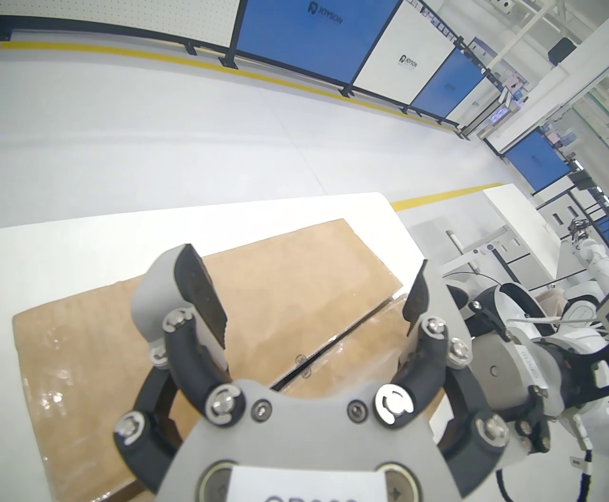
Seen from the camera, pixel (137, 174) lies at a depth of four feet.
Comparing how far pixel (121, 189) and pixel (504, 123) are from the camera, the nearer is pixel (121, 189).
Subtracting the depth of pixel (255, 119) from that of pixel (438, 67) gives four feet.
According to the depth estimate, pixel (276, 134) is six feet from the camera.
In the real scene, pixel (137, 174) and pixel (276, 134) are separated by three feet, point to point.
